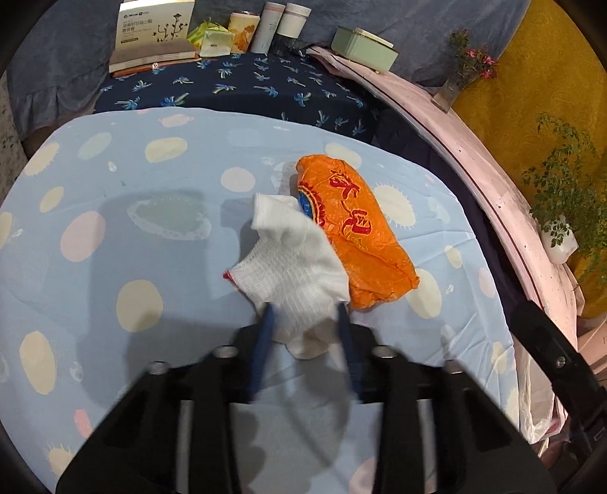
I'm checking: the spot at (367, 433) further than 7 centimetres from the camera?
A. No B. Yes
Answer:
B.
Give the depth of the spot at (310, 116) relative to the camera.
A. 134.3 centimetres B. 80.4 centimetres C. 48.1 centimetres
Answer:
C.
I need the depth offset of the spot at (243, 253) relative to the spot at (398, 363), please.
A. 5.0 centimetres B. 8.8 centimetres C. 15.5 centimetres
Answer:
B.
